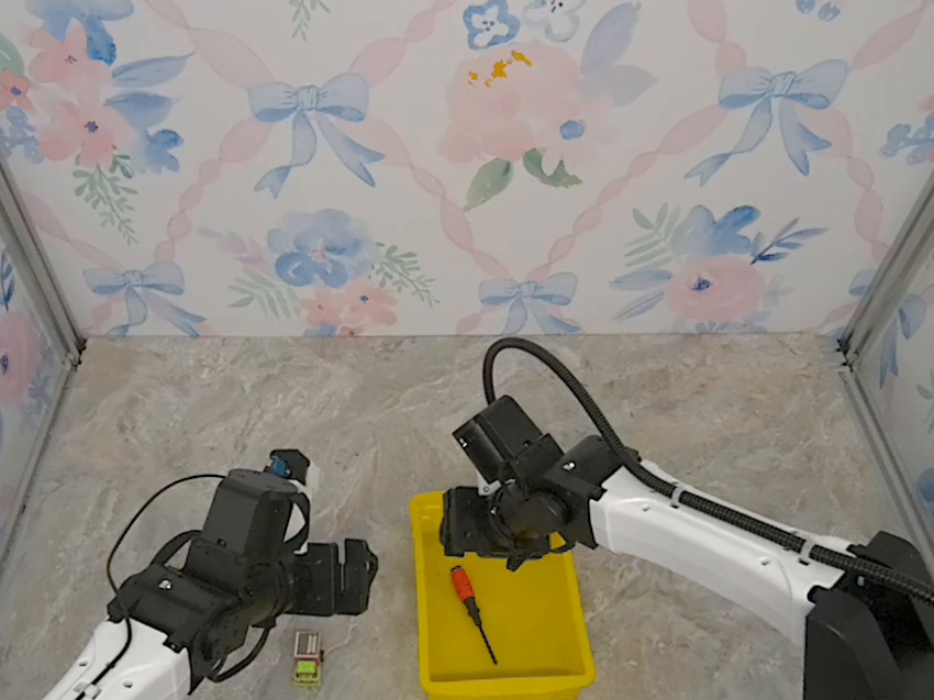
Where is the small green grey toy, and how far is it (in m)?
(309, 651), 0.889 m
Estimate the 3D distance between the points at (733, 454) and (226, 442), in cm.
68.2
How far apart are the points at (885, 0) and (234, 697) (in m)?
1.03
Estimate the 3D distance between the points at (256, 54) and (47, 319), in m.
0.51
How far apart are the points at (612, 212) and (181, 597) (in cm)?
78.6
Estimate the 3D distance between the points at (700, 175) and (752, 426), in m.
0.35
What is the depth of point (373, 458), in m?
1.09
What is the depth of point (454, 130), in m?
1.00
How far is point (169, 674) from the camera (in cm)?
53.2
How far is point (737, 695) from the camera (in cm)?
89.6
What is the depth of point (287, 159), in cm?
103.0
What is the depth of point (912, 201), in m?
1.07
